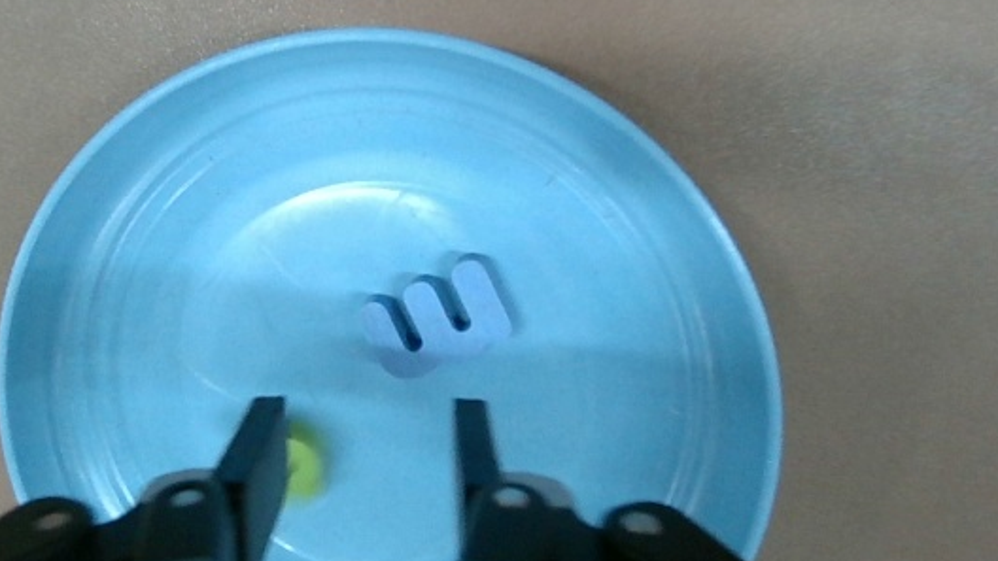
How far does the pale blue letter located at [439, 316] sit to either side of the jaws in centimetres? Digits only. Count right as positive.
Answer: 1.7
Along the approach axis only, how far from the fingertips to the pale blue letter located at [439, 316] in centimetres? Digits only.
Answer: 3.0
how much distance between gripper fingers and the blue plate located at [144, 297]
[centimetres] Digits only.
Answer: 7.8
